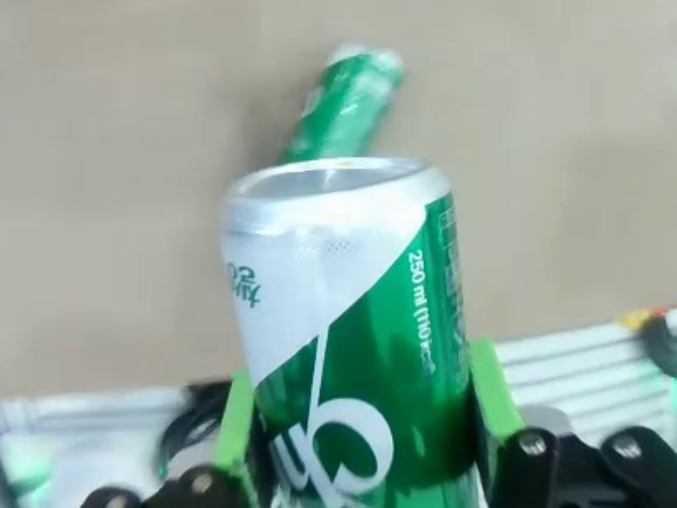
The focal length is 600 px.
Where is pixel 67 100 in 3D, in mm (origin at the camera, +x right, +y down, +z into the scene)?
(-196, -109, 393)

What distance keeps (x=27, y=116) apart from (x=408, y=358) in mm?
377

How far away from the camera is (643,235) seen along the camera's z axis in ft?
1.802

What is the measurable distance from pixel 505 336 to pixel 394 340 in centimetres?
43.2

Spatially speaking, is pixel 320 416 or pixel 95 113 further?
pixel 95 113

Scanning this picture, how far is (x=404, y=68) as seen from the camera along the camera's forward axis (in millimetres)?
456

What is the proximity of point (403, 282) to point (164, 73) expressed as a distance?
35.1 centimetres

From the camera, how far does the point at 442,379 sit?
12.5 centimetres

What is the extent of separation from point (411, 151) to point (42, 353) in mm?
328

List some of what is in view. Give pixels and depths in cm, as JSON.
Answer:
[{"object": "can", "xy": [351, 333], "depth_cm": 11.8}]

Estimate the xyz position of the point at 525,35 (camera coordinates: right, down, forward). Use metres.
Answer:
(0.163, -0.188, 0.480)

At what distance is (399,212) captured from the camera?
0.114 metres

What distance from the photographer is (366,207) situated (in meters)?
0.113

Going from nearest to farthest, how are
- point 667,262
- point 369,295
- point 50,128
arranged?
1. point 369,295
2. point 50,128
3. point 667,262

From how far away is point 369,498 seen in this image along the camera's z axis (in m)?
0.127

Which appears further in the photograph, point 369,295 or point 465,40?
point 465,40

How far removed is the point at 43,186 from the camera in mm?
398

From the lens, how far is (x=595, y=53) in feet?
1.638
